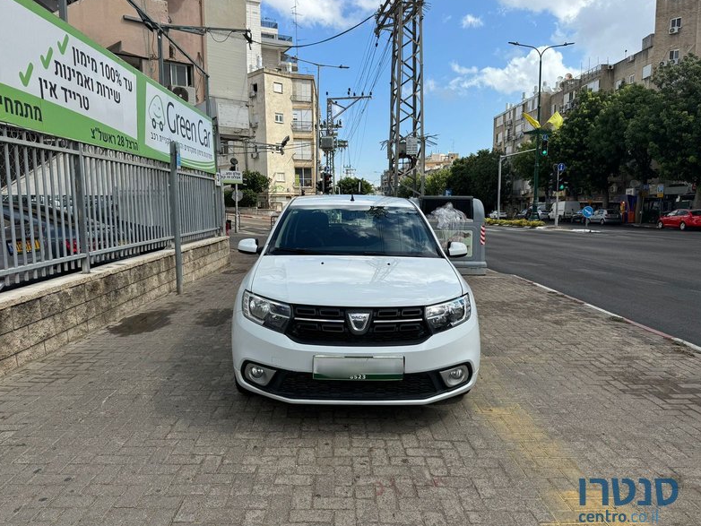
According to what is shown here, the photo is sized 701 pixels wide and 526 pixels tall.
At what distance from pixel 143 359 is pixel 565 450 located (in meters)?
3.86

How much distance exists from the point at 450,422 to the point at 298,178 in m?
54.6

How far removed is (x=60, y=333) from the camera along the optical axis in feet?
16.3

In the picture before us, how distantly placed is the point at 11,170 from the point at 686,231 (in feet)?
114

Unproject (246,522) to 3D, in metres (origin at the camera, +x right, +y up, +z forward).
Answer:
(-0.52, -1.29, 2.37)

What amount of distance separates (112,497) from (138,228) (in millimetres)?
5610

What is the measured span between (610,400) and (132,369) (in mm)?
4236

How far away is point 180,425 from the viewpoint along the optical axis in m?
3.37

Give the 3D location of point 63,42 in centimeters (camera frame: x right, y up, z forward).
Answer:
(-317, 243, 522)

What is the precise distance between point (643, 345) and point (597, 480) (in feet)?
10.8

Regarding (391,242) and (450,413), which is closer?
(450,413)

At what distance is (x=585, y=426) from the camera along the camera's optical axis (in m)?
3.45

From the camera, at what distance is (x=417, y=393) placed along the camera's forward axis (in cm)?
319

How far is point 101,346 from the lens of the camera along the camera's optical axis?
5169mm

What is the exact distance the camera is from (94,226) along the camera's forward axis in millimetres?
6071

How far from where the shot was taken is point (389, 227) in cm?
465

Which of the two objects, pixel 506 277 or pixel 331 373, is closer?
pixel 331 373

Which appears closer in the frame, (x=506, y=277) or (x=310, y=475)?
(x=310, y=475)

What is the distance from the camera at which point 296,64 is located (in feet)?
217

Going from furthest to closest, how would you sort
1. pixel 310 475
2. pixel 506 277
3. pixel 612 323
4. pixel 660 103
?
pixel 660 103 → pixel 506 277 → pixel 612 323 → pixel 310 475

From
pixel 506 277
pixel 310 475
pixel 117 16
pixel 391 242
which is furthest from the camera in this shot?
pixel 117 16

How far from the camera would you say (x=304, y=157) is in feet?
184

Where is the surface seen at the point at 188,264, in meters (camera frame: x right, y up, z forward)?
(-3.18, -0.04, 9.33)
